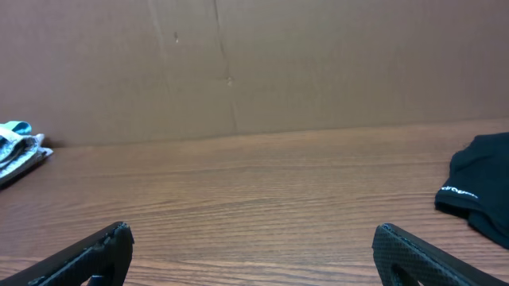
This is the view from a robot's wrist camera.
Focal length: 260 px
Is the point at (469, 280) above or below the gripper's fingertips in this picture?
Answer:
Below
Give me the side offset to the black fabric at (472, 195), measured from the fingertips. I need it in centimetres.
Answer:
Right by 28.3 cm
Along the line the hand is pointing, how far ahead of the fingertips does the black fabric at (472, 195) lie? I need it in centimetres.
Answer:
20.1 cm
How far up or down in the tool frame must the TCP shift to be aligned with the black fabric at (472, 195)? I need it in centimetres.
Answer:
Down by 12.9 cm
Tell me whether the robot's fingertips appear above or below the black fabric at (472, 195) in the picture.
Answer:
Below
